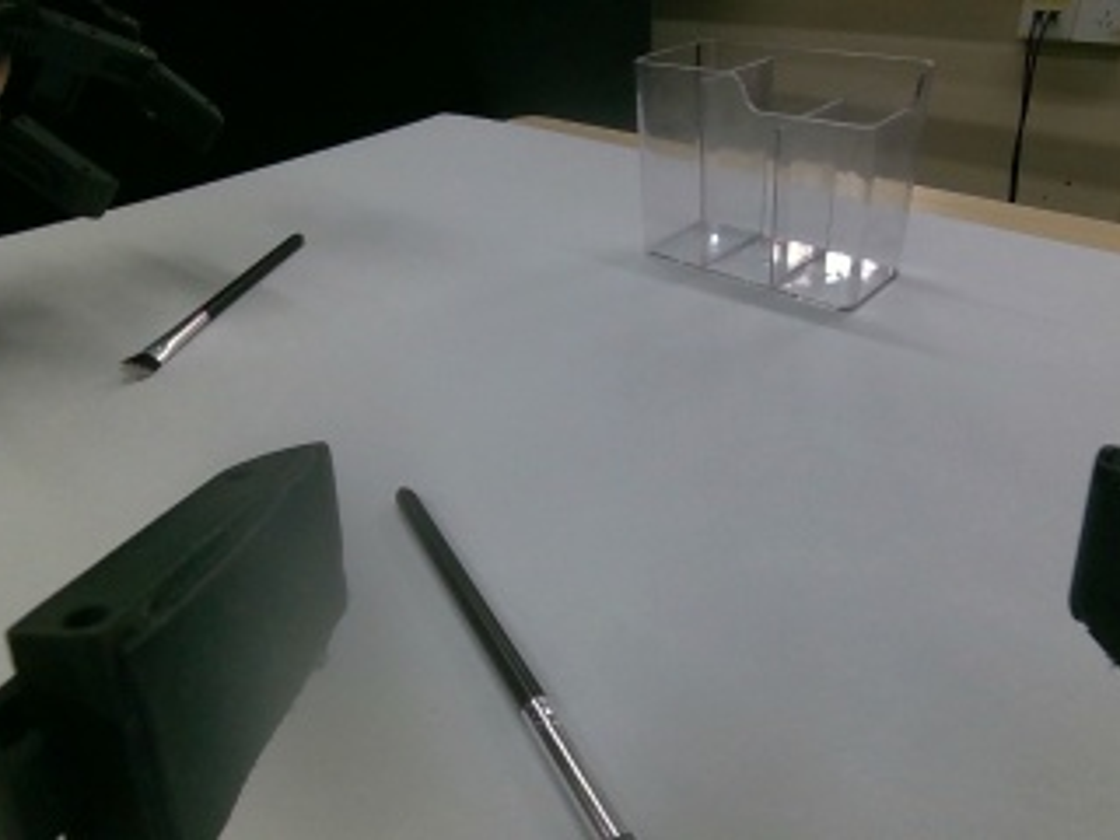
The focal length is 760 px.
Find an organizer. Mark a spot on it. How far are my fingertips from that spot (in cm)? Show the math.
Where the fingertips would meet: at (695, 462), depth ≈ 11.2 cm
Organizer: at (778, 131), depth ≈ 33.0 cm
Forward = object depth - fingertip depth = 33.0 - 11.2 = 21.8 cm
Right of the fingertips ≈ 5.3 cm
Down from the fingertips ≈ -13.1 cm
Straight-line distance = sqrt(forward^2 + right^2 + down^2) = sqrt(21.8^2 + 5.3^2 + (-13.1)^2) = 26.0 cm
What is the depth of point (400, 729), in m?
0.191
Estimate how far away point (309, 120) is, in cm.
95.3
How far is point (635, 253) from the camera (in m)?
0.423
